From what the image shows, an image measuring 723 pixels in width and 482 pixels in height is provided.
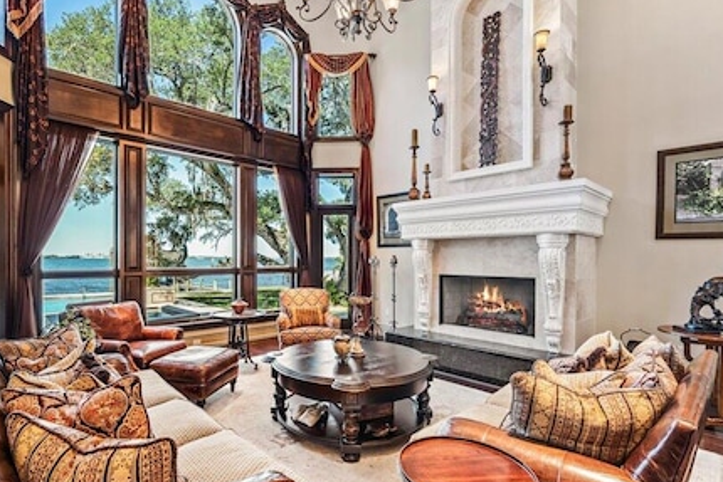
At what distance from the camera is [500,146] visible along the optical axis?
16.5 feet

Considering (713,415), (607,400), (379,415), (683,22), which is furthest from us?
(683,22)

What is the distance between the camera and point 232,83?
20.7 ft

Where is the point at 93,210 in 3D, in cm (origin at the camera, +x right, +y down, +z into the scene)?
(-324, -35, 474)

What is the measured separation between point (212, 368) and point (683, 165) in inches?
184

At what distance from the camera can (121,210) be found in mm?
4932

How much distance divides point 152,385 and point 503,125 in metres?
4.44

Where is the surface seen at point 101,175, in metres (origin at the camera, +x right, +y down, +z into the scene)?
(-3.19, -0.79, 4.85)

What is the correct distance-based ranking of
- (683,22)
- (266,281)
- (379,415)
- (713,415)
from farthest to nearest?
(266,281), (683,22), (713,415), (379,415)

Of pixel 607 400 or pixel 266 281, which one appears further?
pixel 266 281

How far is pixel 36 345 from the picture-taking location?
2.34 metres

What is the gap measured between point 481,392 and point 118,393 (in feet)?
11.6

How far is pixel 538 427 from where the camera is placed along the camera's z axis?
5.64ft

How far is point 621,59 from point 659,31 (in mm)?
350

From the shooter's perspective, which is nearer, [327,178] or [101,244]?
[101,244]

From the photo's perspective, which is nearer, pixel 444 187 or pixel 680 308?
pixel 680 308

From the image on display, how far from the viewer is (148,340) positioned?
3.98 m

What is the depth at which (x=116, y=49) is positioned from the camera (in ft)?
16.4

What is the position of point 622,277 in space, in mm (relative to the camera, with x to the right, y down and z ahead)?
(2630, 400, 4585)

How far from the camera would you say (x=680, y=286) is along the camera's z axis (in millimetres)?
4264

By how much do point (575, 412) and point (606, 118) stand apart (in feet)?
13.0

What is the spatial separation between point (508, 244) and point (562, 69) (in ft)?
6.07

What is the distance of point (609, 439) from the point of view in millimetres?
1644
